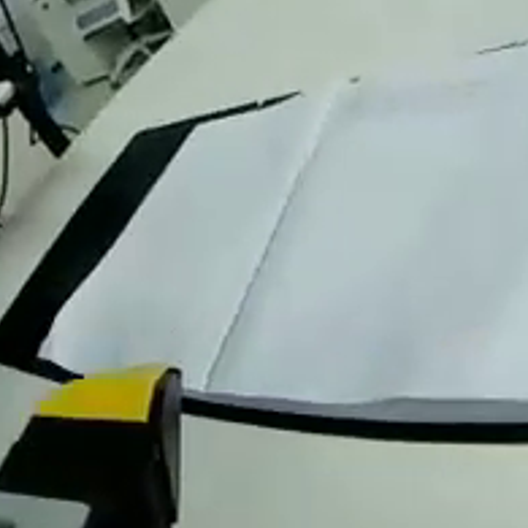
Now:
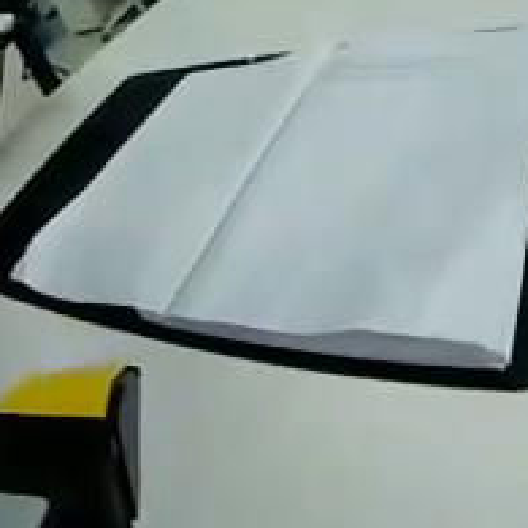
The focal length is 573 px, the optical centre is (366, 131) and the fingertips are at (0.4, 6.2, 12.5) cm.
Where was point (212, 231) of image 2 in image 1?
[242, 296]
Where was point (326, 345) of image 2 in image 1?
[372, 411]
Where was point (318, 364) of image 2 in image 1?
[364, 430]
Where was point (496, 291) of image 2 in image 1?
out of view
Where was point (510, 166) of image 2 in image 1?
out of view
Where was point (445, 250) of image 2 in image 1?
[491, 296]
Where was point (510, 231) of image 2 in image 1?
out of view
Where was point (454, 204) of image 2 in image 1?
[495, 244]
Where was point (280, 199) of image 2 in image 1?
[311, 254]
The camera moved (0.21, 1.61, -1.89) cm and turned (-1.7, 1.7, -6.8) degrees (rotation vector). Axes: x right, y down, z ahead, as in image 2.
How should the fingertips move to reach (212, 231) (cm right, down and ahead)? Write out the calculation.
Same point in image 1: (242, 296)
Lens distortion: too large to triangulate
Estimated depth ≈ 34.5 cm
Right of the camera ≈ -9.6 cm
Down from the camera ≈ 6.2 cm
Offset = (right, down, depth) - fingertips = (-9.6, 6.2, 34.5) - (0.4, 6.2, 12.5) = (-10.0, 0.0, 22.0) cm
If I closed now, would that point be between the fingertips? no
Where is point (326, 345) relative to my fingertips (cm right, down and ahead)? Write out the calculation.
Same point in image 1: (372, 411)
Lens distortion: too large to triangulate
Estimated depth ≈ 25.7 cm
Right of the camera ≈ -1.9 cm
Down from the camera ≈ 10.1 cm
Offset = (right, down, depth) - fingertips = (-1.9, 10.1, 25.7) - (0.4, 6.2, 12.5) = (-2.3, 3.9, 13.2) cm
If I closed now, would that point be between the fingertips? no
